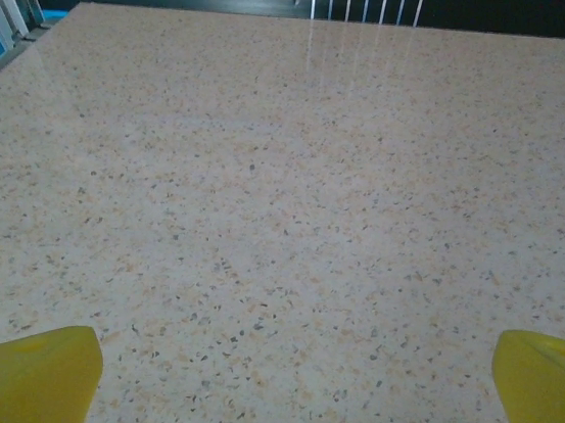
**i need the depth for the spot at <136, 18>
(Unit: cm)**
40.7 cm.

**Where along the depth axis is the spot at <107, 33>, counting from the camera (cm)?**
38.3 cm.

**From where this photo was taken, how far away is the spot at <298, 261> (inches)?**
8.3 in.

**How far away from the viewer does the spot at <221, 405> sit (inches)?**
6.4 in.

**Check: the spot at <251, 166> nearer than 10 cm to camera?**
Nope.

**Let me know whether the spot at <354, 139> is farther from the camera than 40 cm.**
Nope.

